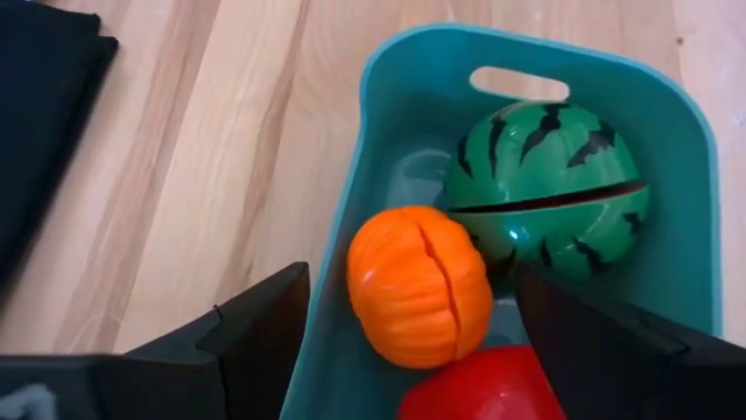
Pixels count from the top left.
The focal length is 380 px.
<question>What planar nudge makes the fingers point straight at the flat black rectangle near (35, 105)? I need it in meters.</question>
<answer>0.161 meters to the left, then 0.041 meters up.</answer>
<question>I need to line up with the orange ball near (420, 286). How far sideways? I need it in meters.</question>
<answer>0.002 meters to the right.</answer>
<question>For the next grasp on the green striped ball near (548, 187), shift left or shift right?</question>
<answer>Right.</answer>
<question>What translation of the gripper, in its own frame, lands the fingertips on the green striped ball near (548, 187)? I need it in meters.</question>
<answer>0.038 meters to the right, then 0.025 meters up, then 0.006 meters forward.</answer>
